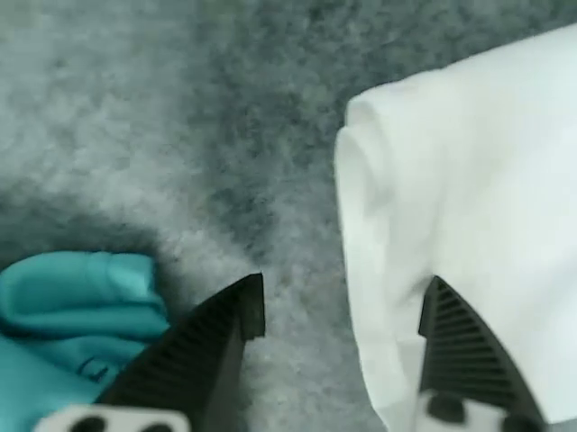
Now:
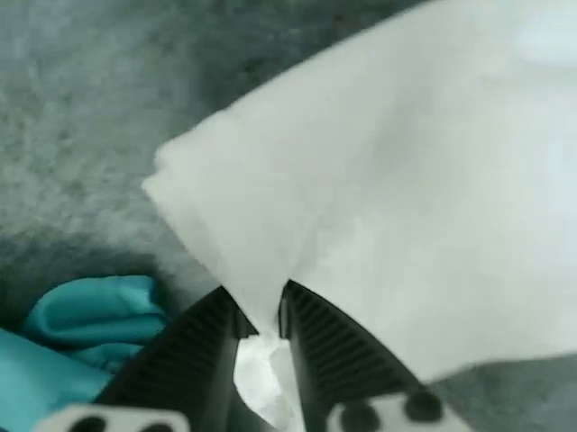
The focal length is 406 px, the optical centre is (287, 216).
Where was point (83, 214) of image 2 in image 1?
[71, 169]
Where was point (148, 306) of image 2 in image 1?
[143, 294]
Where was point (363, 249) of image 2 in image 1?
[417, 255]
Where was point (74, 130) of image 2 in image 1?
[73, 57]
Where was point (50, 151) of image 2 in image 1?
[36, 81]
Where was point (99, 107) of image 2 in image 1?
[111, 29]
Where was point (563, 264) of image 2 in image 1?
out of view
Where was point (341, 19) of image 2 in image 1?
out of view
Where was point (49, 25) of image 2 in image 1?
out of view
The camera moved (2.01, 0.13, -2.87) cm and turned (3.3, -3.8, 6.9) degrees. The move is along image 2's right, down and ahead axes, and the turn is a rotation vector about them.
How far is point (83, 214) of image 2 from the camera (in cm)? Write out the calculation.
Same point in image 1: (71, 169)
Lens distortion: small
Without the rotation = (71, 169) rotated by (-3.3, 3.8, -6.9) degrees = (102, 217)
Parallax in x = 102 − 83 = 19 px
Pixels from centre = 102 − 287 = -185 px
Depth = (focal length × move right − pixels from centre × move ahead) ÷ parallax = (406 × 2.01 − (-185) × (-2.87)) ÷ 19 = (816.06 − 530.95) ÷ 19 = 285.11 ÷ 19 = 15.0 cm
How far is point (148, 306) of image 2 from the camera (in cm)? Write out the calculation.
Same point in image 1: (143, 294)
Lens distortion: small
Without the rotation = (143, 294) rotated by (-3.3, 3.8, -6.9) degrees = (182, 332)
Parallax in x = 182 − 148 = 34 px
Pixels from centre = 182 − 287 = -105 px
Depth = (focal length × move right − pixels from centre × move ahead) ÷ parallax = (406 × 2.01 − (-105) × (-2.87)) ÷ 34 = (816.06 − 301.35) ÷ 34 = 514.71 ÷ 34 = 15.1 cm
